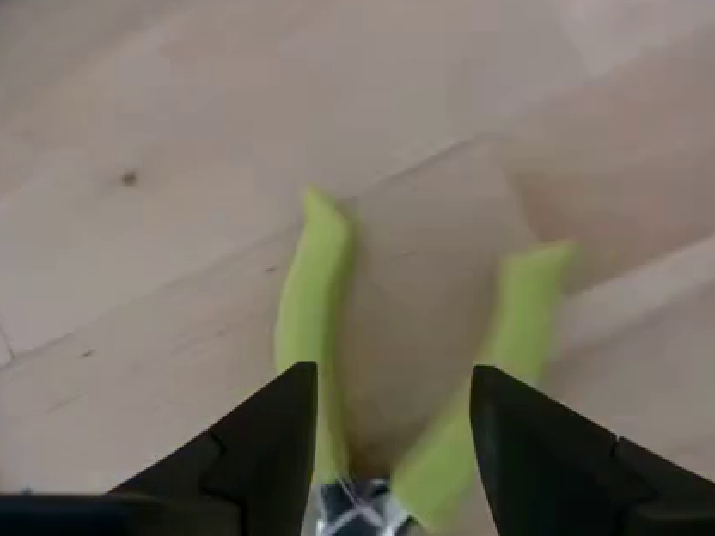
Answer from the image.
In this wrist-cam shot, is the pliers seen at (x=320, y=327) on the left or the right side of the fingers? I'd say left.
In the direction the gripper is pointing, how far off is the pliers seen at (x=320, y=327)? Still 1.4in.
